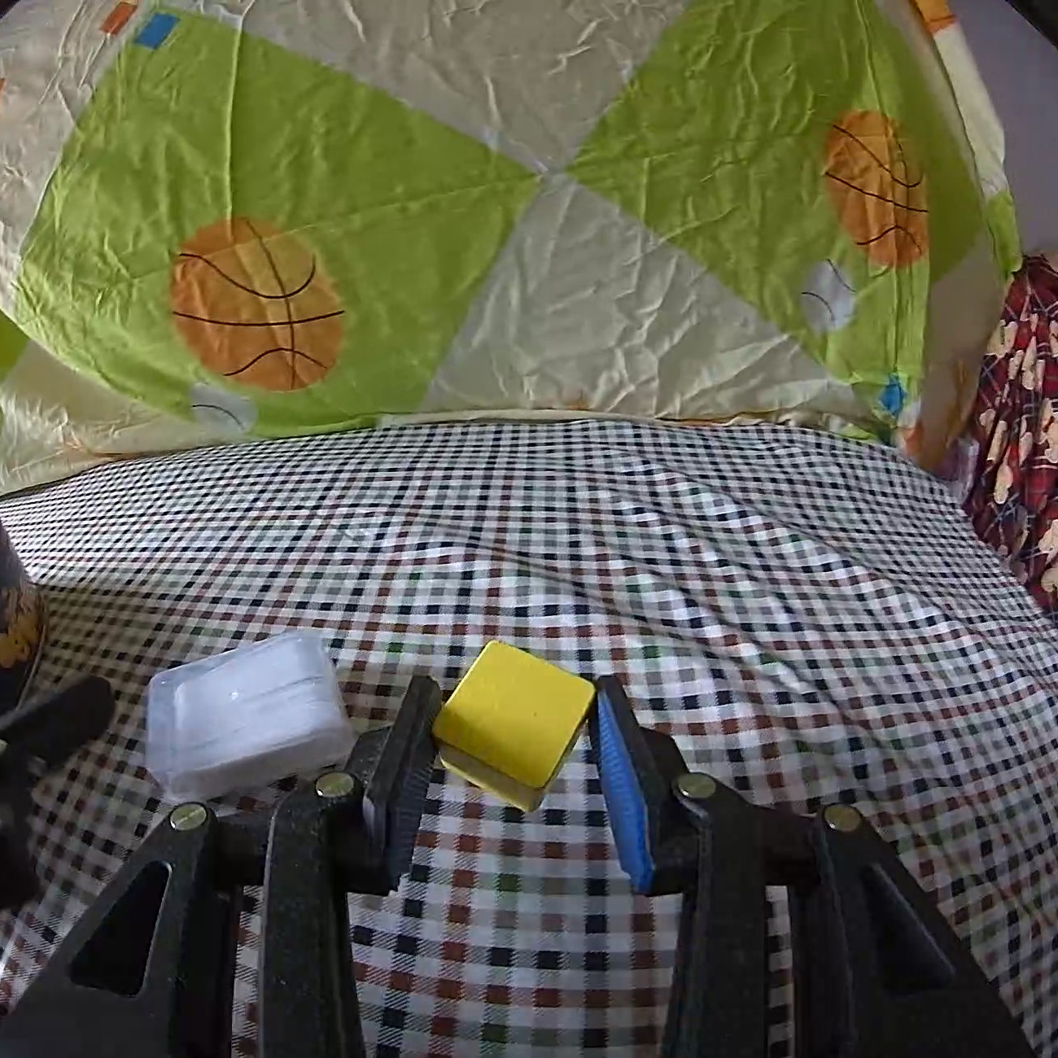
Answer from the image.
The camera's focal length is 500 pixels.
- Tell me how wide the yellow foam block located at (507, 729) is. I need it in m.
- about 0.028 meters
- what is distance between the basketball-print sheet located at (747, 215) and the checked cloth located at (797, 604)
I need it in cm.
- about 30.8 centimeters
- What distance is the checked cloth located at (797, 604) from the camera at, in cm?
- about 22.7 centimeters
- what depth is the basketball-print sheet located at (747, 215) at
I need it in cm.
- about 29.5 centimeters
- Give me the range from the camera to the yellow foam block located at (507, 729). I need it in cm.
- about 10.4 centimeters
